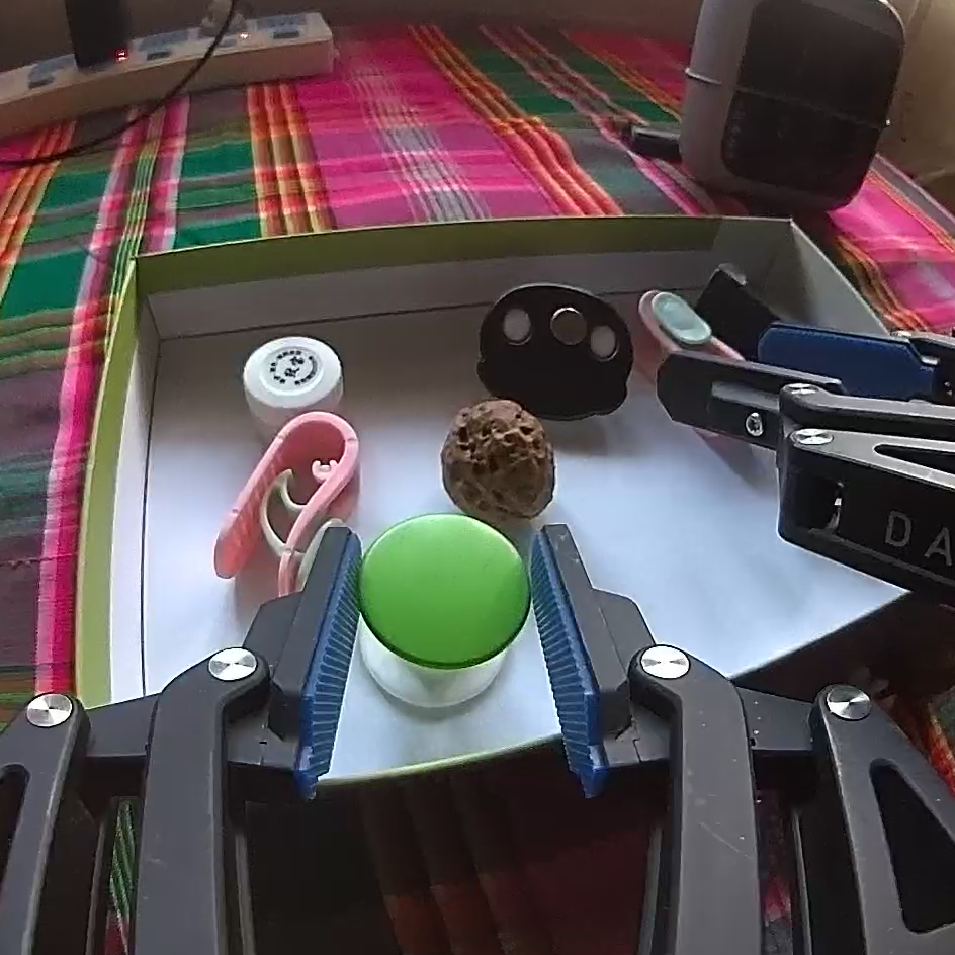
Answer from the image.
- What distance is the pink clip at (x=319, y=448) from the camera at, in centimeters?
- Roughly 15.4 centimeters.
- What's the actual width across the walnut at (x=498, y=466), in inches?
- It measures about 1.1 inches.
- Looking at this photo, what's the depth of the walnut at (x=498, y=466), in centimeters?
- Roughly 14.3 centimeters from the viewpoint.
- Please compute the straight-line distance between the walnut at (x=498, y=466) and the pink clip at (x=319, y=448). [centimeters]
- Roughly 4.5 centimeters.
